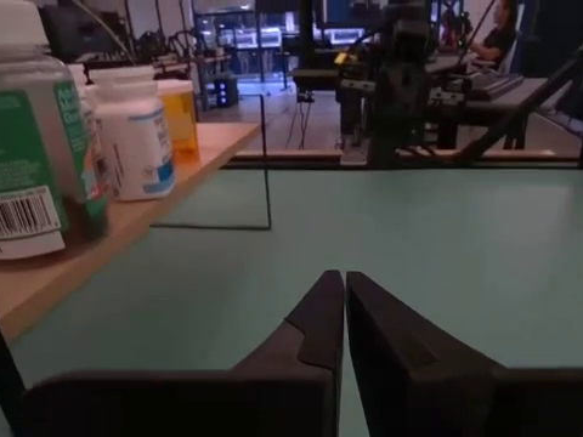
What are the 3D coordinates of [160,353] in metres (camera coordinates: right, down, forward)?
(-0.113, 0.118, 0.344)

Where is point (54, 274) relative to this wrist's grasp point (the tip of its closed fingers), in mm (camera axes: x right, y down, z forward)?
(-126, 6, 78)

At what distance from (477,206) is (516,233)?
3.57 inches

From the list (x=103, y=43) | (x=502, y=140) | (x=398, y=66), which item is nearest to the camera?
(x=398, y=66)

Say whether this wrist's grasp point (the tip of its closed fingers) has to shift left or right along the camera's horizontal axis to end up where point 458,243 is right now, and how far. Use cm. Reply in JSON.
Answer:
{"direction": "right", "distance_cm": 19.4}

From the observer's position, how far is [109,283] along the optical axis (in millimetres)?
453

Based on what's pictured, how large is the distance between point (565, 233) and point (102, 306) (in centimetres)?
55.5

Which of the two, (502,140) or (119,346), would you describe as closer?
(119,346)

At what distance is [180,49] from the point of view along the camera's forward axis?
4.61 meters

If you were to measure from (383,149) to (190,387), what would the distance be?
73.3 cm

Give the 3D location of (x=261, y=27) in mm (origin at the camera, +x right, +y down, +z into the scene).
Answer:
(-330, -2141, 4417)

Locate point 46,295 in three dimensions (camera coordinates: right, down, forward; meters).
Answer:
(-0.110, 0.035, 0.179)

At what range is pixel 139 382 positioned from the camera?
0.04 meters

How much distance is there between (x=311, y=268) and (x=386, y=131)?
1.226 ft

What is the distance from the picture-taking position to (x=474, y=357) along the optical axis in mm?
60

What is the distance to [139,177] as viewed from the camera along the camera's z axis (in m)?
0.26

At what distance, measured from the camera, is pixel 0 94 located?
0.16m

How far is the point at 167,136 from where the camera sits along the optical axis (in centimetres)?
27.2

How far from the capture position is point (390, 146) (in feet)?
2.39

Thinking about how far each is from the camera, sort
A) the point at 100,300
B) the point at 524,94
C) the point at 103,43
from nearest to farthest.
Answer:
the point at 100,300
the point at 524,94
the point at 103,43

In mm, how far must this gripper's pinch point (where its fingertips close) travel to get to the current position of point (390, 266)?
353

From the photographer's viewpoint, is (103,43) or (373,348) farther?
(103,43)

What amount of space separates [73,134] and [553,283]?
1.446 ft

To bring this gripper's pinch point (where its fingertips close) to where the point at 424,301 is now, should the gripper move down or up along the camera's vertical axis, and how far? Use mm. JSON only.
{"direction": "down", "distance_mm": 62}

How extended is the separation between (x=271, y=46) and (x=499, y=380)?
4.89 metres

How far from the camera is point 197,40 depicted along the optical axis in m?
4.57

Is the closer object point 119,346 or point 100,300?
point 119,346
